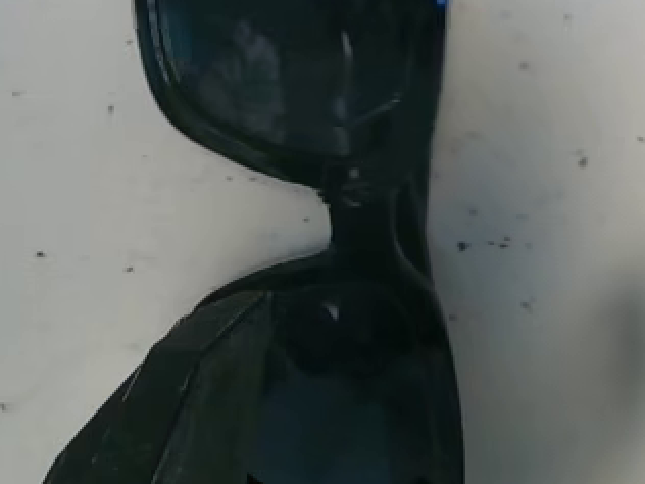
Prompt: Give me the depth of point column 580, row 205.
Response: Estimated at 15.7 centimetres.

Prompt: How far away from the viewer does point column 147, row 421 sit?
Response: It's roughly 9.2 centimetres from the lens.

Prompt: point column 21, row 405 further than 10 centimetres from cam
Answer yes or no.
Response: yes

